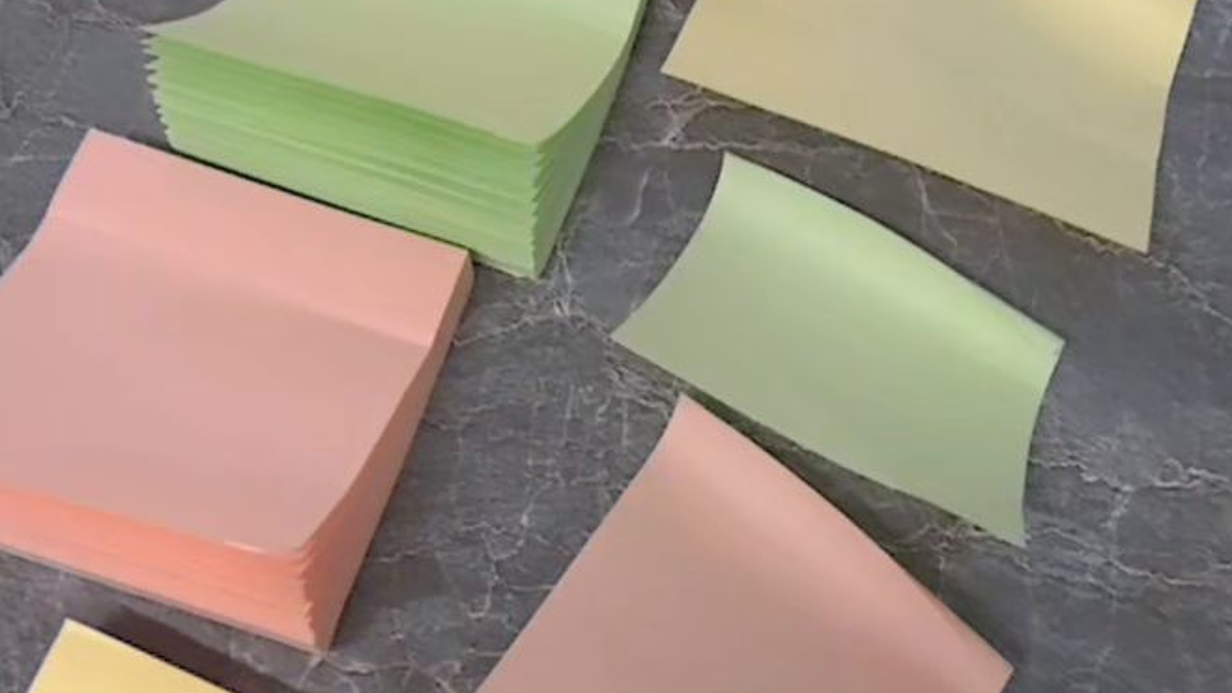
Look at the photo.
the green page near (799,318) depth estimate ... 0.250 metres
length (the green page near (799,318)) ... 0.077 metres
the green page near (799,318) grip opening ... 0.044 metres
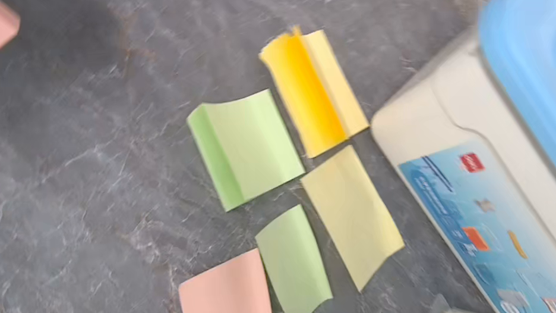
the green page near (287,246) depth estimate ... 0.327 metres
